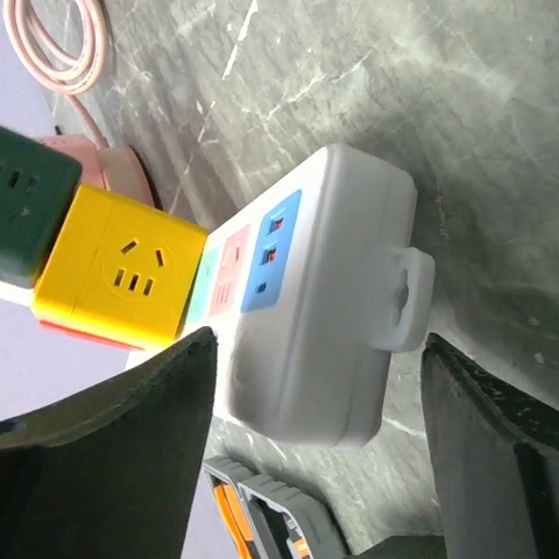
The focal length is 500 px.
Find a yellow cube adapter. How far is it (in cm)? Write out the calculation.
Position in the image: (114, 284)
Edges: (98, 336), (139, 202)
Size in pixels = sqrt((139 - 98)**2 + (336 - 202)**2) = 140 px
Actual size ~ 5.9 cm
Distance from the camera = focal length * actual size / size in pixels = 500 * 5.9 / 140 = 21.1 cm
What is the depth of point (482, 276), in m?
0.14
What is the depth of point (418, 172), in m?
0.15
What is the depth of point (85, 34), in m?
0.36
